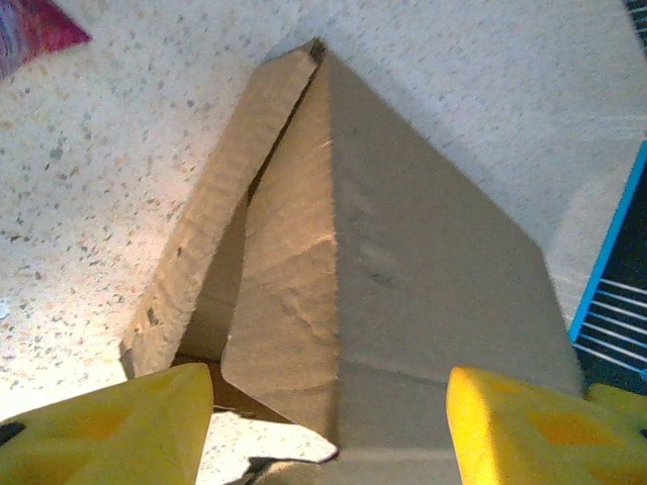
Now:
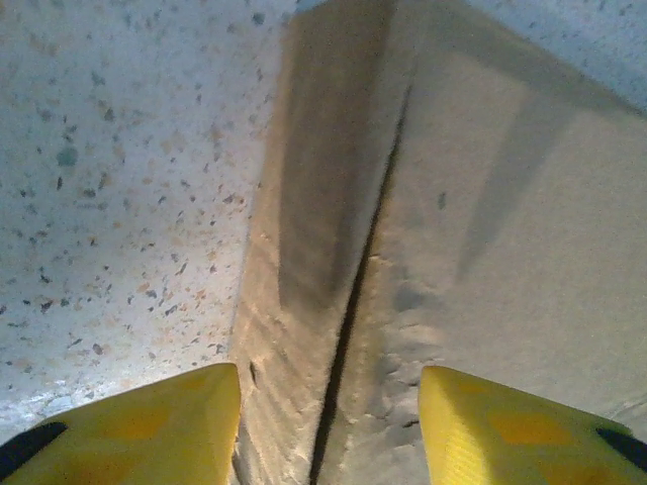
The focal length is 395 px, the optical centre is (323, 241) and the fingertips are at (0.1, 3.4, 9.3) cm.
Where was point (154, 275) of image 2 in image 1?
[89, 236]
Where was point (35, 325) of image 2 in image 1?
[3, 249]
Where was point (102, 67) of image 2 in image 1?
[91, 110]
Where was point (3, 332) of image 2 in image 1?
out of view
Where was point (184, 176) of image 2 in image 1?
[125, 180]
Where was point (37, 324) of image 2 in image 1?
[5, 248]
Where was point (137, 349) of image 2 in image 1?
[64, 283]
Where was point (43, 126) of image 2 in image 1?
[48, 134]
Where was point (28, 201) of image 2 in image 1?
[25, 173]
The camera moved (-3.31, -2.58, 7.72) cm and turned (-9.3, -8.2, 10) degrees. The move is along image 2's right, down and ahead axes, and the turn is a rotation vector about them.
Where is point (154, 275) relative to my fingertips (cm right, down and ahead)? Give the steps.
Same point in image 1: (89, 236)
Lens distortion: small
With the camera's turn undone = (89, 236) rotated by (9.3, 8.2, -10) degrees = (155, 208)
Parallax in y = 208 − 275 = -67 px
Pixels from centre = 208 − 241 = -33 px
Depth = (focal length × move down − pixels from centre × move ahead) / parallax = (395 × (-2.58) − (-33) × 7.72) / (-67) = (-1019.1 − (-254.76)) / (-67) = -764.34 / (-67) = 11.4 cm
Right of the camera = (x − centre x) × depth / focal length = (154 − 323) × 11.4 / 395 = -4.9 cm
Down from the camera = (y − centre y) × depth / focal length = (275 − 241) × 11.4 / 395 = 1.0 cm
Offset = (right, down, depth) − fingertips = (-4.9, 1.0, 11.4) − (0.1, 3.4, 9.3) = (-5.0, -2.4, 2.1) cm
Is that point where the fingertips would close? no
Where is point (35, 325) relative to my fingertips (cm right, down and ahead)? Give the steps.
Same point in image 1: (3, 249)
Lens distortion: small
With the camera's turn undone = (3, 249) rotated by (9.3, 8.2, -10) degrees = (88, 233)
Parallax in y = 233 − 325 = -92 px
Pixels from centre = 233 − 241 = -8 px
Depth = (focal length × move down − pixels from centre × move ahead) / parallax = (395 × (-2.58) − (-8) × 7.72) / (-92) = (-1019.1 − (-61.76)) / (-92) = -957.34 / (-92) = 10.4 cm
Right of the camera = (x − centre x) × depth / focal length = (35 − 323) × 10.4 / 395 = -7.6 cm
Down from the camera = (y − centre y) × depth / focal length = (325 − 241) × 10.4 / 395 = 2.2 cm
Offset = (right, down, depth) − fingertips = (-7.6, 2.2, 10.4) − (0.1, 3.4, 9.3) = (-7.7, -1.2, 1.1) cm
Is that point where the fingertips would close? no
